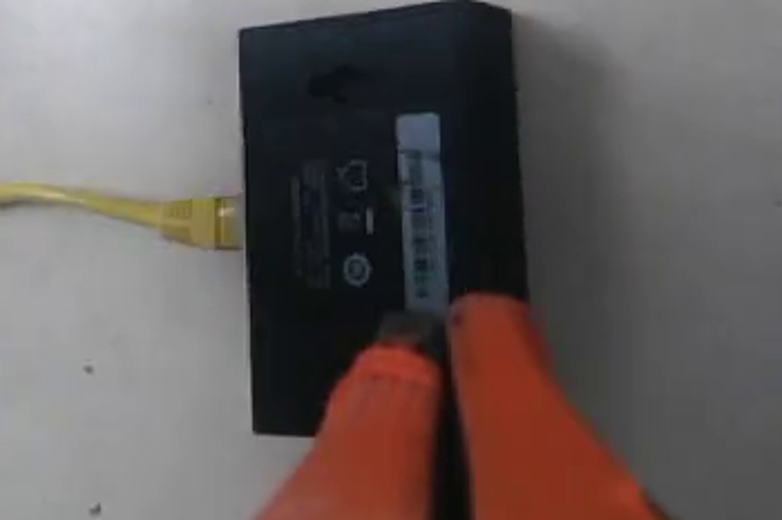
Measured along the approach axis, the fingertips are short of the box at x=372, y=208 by 9.1 centimeters.
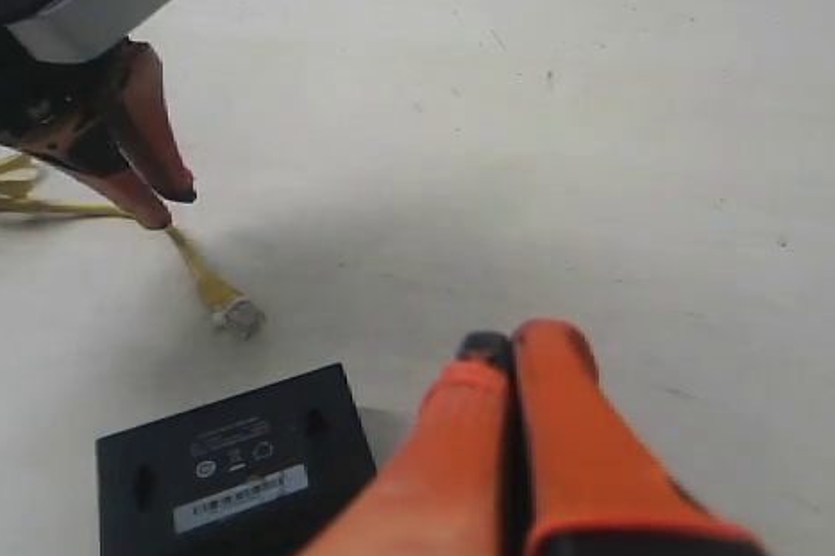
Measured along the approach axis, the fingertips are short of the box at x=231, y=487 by 12.6 centimeters.
